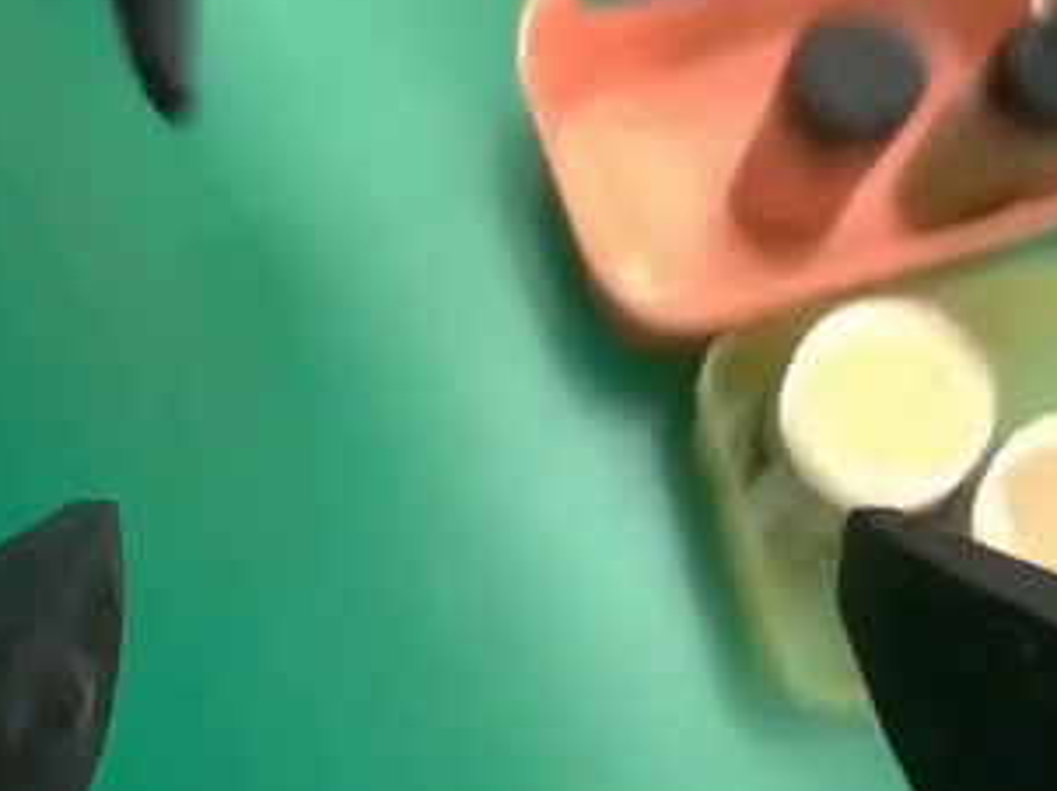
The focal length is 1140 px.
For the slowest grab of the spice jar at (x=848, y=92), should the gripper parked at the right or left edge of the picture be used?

left

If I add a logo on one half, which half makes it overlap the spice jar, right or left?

right

